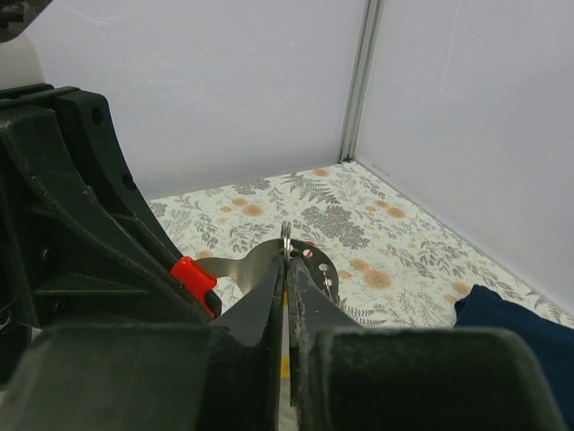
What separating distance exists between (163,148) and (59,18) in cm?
27.2

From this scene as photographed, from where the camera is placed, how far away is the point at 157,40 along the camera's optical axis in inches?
25.10

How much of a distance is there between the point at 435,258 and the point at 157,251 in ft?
1.91

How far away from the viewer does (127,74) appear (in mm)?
644

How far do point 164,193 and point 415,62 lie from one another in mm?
610

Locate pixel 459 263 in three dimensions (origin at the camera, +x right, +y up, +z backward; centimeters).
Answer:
(31.1, -8.6, -63.7)

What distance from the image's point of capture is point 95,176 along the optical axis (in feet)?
0.51

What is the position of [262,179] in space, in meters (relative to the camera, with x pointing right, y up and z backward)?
(-0.058, 0.083, -0.826)

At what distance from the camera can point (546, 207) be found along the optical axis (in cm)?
57.3

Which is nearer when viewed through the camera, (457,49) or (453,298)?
(453,298)

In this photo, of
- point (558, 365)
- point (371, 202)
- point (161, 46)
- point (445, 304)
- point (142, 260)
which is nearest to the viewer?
point (142, 260)

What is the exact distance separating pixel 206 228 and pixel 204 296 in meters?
0.50

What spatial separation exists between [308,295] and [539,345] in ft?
1.68

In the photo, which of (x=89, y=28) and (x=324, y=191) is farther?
(x=324, y=191)

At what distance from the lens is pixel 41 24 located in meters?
0.55

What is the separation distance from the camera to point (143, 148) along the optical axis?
73.1 cm

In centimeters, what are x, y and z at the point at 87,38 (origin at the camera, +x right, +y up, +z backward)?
(-33.0, 29.3, -58.9)

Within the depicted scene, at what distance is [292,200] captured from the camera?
762 mm

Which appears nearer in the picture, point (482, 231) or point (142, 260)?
point (142, 260)

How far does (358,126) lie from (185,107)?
0.45 m

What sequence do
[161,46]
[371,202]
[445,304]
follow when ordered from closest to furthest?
1. [445,304]
2. [161,46]
3. [371,202]

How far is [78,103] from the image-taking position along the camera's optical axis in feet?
0.48

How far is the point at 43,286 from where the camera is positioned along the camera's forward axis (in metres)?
0.15
